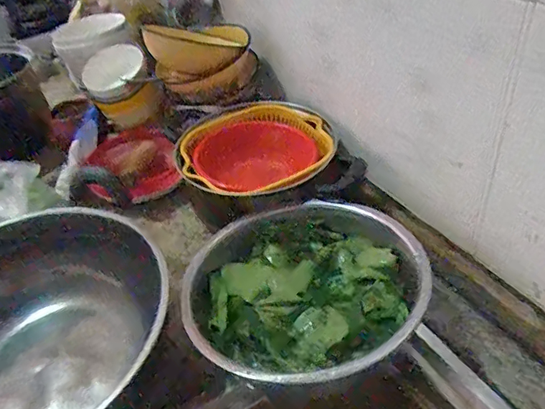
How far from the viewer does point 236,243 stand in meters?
0.62

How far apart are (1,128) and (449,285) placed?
2.262ft

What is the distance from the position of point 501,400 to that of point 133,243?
0.51m

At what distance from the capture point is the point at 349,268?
23.02 inches

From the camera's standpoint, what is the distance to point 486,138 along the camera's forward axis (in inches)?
20.08

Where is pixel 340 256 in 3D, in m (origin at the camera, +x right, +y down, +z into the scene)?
(0.085, 0.065, 0.604)

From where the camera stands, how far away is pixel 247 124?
80.0cm

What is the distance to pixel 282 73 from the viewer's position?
0.83m

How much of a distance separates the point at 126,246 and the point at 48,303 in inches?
4.86

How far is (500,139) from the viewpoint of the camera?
492mm

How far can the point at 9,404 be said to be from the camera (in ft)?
1.87

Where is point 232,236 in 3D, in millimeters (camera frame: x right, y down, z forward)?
(-52, 41, 625)

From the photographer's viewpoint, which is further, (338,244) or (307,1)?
(307,1)

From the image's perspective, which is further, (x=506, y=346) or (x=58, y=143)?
(x=58, y=143)

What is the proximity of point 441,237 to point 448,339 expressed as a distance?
5.02 inches

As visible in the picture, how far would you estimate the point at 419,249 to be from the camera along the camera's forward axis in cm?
52.8

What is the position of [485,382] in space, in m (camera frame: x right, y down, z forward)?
(0.239, 0.200, 0.543)

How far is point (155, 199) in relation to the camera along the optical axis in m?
0.81

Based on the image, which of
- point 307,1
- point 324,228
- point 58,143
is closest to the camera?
point 324,228

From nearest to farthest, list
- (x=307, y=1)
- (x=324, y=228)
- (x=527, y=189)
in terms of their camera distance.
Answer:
(x=527, y=189) < (x=324, y=228) < (x=307, y=1)

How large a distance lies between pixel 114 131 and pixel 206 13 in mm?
299

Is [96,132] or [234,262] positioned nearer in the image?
[234,262]

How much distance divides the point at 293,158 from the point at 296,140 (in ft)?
0.10
